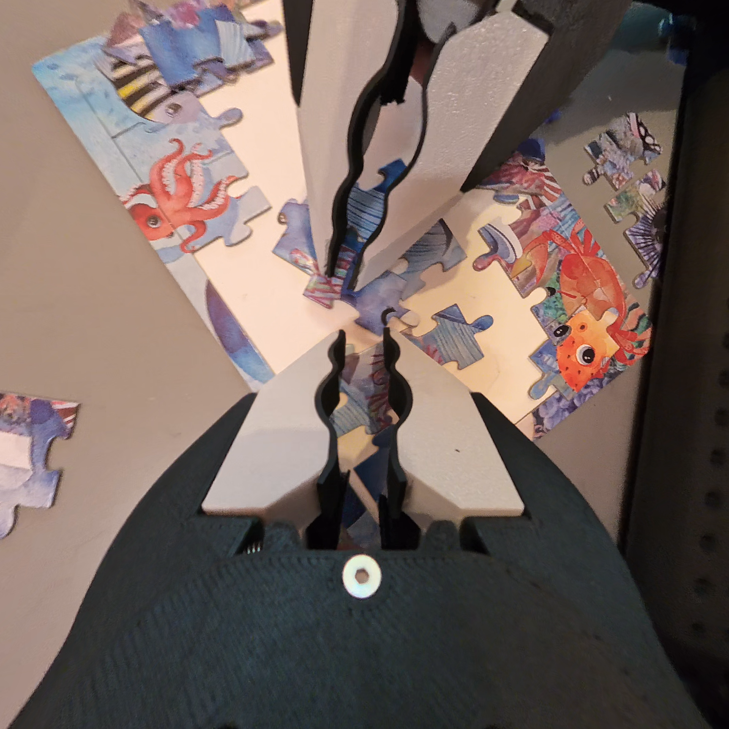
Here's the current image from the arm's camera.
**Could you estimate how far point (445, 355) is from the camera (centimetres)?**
16.9 cm

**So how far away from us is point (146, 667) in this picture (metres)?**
0.040 m

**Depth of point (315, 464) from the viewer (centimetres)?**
7.2 cm

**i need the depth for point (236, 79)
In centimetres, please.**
16.3 cm

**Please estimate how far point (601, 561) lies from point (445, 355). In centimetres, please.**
12.1 cm

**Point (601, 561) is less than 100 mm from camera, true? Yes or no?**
Yes

